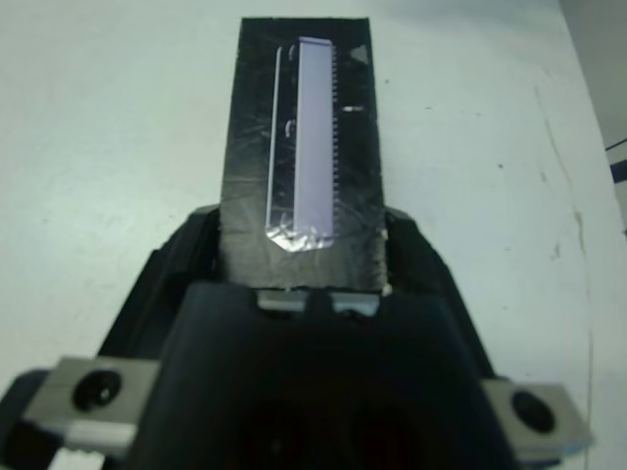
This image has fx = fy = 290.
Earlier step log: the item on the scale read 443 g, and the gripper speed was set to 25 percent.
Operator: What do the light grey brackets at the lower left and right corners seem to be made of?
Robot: Metal, or something that looks like it
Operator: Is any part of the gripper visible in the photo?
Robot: Yes, dark parts of the gripper can be seen at the bottom of the photo.
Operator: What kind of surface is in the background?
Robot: It is a pale, whitish flat surface with some scuffs and marks on it.
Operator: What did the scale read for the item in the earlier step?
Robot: The scale read 443 g.
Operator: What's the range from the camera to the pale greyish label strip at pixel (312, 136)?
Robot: The pale greyish label strip at pixel (312, 136) sits 0.104m from the camera.
